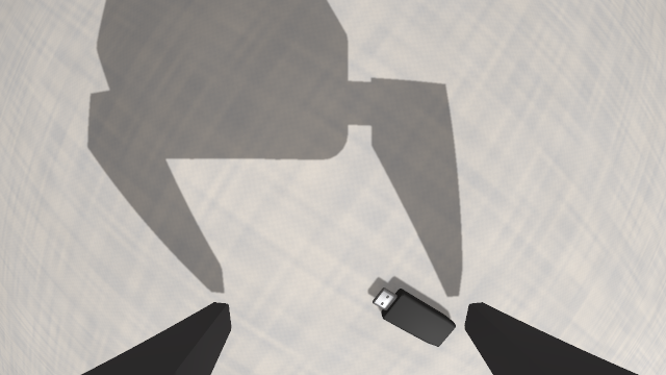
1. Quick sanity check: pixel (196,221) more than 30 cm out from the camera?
no
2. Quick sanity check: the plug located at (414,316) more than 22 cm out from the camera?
no
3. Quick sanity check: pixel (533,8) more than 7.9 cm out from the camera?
yes
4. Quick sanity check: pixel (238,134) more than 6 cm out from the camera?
yes
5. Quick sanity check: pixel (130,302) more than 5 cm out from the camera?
yes
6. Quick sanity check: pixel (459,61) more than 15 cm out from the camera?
no
